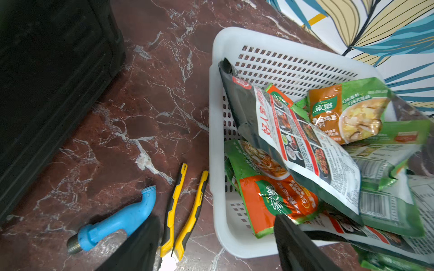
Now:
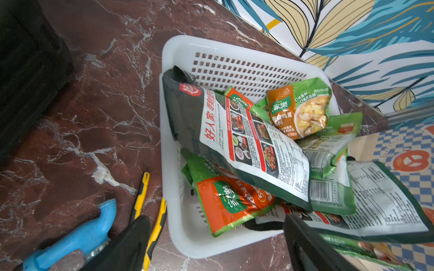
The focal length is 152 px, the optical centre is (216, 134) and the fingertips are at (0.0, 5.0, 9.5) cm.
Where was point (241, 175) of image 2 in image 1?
[295, 176]
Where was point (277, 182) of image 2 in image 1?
[329, 189]
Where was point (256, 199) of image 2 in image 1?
[299, 204]
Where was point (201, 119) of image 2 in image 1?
[256, 113]
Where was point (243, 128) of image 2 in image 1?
[290, 127]
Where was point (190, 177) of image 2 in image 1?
[232, 173]
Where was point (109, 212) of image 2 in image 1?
[150, 198]
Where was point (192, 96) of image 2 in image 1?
[245, 89]
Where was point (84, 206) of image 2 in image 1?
[127, 190]
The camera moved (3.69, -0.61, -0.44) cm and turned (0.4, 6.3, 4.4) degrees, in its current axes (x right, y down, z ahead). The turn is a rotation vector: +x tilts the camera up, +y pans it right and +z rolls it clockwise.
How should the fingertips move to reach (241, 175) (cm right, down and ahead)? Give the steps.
Match in image 1: (295, 176)
Lens distortion: small
Corrected for the turn = (295, 176) rotated by (-0.4, -6.3, -4.4) degrees = (278, 170)
Disparity in x = 278 - 241 = 37 px
Pixels from centre = 278 - 216 = 62 px
Depth = (focal length × move right - pixels from centre × move ahead) / disparity = (152 × 3.69 - 62 × (-0.44)) / 37 = (560.88 - (-27.28)) / 37 = 588.16 / 37 = 15.9 cm
Right of the camera ≈ 2.6 cm
Down from the camera ≈ 3.9 cm
Offset = (right, down, depth) - fingertips = (2.6, 3.9, 15.9) - (0.0, 5.0, 9.5) = (2.6, -1.1, 6.4) cm
Is that point where the fingertips would close? no
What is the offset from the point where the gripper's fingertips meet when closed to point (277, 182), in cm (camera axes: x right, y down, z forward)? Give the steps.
Match in image 1: (329, 189)
Lens distortion: small
Corrected for the turn = (329, 189) rotated by (-0.4, -6.3, -4.4) degrees = (309, 179)
Disparity in x = 309 - 277 = 32 px
Pixels from centre = 309 - 216 = 93 px
Depth = (focal length × move right - pixels from centre × move ahead) / disparity = (152 × 3.69 - 93 × (-0.44)) / 32 = (560.88 - (-40.92)) / 32 = 601.8 / 32 = 18.8 cm
Right of the camera ≈ 7.5 cm
Down from the camera ≈ 5.5 cm
Offset = (right, down, depth) - fingertips = (7.5, 5.5, 18.8) - (0.0, 5.0, 9.5) = (7.5, 0.5, 9.3) cm
Is that point where the fingertips would close? no
